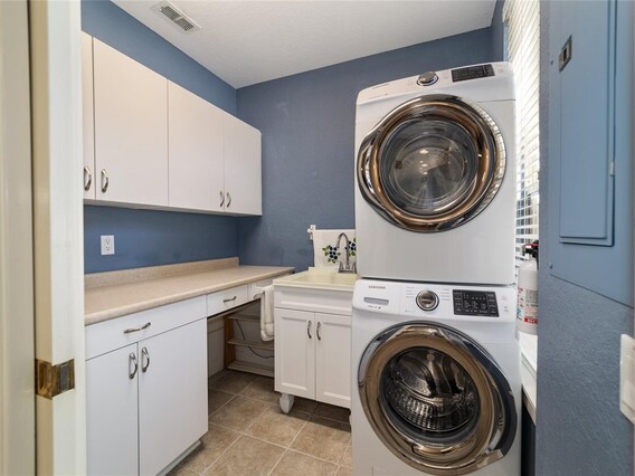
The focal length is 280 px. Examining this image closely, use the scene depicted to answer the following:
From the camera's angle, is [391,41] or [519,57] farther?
[391,41]

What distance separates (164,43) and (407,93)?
6.62 ft

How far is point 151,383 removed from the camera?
4.61 ft

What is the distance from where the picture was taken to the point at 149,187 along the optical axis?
1.80 m

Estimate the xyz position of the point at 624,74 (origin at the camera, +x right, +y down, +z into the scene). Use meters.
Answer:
(0.43, -0.23, 0.37)

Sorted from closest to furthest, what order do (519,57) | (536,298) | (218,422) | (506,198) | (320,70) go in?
(536,298) → (506,198) → (519,57) → (218,422) → (320,70)

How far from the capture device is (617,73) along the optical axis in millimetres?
380

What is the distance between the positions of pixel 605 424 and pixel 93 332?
61.2 inches

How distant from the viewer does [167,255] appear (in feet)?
7.40

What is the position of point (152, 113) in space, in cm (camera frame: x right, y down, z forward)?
(-102, -78, 182)

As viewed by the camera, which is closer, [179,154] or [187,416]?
[187,416]

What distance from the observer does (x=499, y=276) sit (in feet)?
3.74

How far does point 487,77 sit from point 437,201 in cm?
55

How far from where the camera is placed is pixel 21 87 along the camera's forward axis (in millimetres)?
575

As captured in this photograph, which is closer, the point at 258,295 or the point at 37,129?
the point at 37,129

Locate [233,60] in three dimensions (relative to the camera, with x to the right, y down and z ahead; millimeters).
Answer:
(-706, -1507, 2443)

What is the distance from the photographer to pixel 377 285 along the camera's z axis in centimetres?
131

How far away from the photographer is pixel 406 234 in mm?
1276

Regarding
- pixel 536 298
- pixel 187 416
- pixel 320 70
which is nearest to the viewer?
pixel 536 298

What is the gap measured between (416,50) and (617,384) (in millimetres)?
2521

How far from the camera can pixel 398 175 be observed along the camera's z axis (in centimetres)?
136

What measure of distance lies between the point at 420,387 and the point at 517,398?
0.39 m

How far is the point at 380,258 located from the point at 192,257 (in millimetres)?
1774
